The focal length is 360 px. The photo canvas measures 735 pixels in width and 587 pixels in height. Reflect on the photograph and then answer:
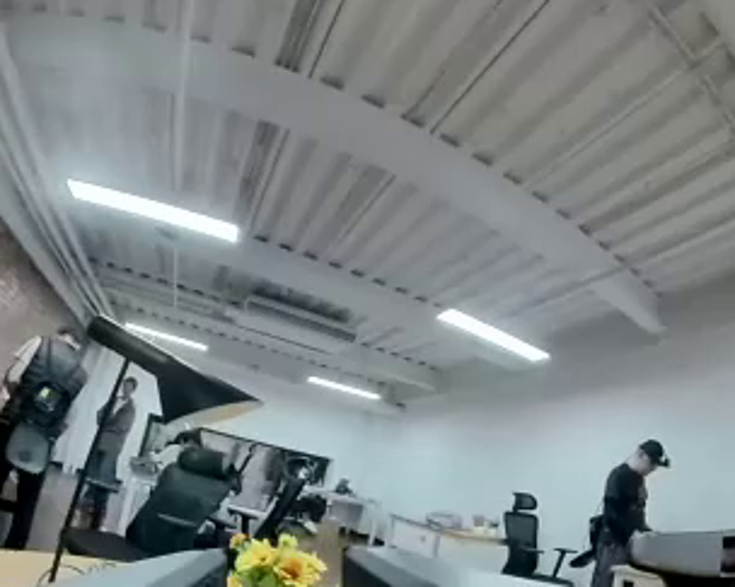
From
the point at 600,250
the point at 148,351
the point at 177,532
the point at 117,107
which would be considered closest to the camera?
the point at 148,351

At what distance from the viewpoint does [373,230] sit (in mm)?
3071

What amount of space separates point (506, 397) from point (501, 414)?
0.228 meters

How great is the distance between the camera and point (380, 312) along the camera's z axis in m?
3.765

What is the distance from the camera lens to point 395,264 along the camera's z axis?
3.455m

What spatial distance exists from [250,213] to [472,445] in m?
4.059

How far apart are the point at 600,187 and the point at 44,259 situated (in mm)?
4932

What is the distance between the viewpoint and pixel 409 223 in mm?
2929

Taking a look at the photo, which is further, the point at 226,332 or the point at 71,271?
the point at 226,332

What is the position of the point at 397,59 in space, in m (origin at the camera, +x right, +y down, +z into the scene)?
(0.187, -1.190, 1.798)

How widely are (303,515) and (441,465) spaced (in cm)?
231.1

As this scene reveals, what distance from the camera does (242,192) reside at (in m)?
2.778

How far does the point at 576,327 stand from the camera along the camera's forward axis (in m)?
3.979

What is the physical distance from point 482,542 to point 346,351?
3071mm

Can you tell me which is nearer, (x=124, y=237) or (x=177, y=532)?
(x=177, y=532)

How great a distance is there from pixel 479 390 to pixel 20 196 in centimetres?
579.5

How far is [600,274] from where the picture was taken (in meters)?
2.642

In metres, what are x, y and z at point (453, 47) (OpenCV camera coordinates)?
(0.448, -1.201, 1.710)

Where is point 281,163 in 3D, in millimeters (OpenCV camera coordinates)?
(-566, -922, 2500)

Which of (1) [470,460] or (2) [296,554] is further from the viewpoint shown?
(1) [470,460]

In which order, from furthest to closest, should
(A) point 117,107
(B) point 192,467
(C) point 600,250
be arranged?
(C) point 600,250, (A) point 117,107, (B) point 192,467

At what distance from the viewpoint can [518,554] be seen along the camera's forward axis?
2.849m

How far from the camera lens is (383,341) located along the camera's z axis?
5.085 m
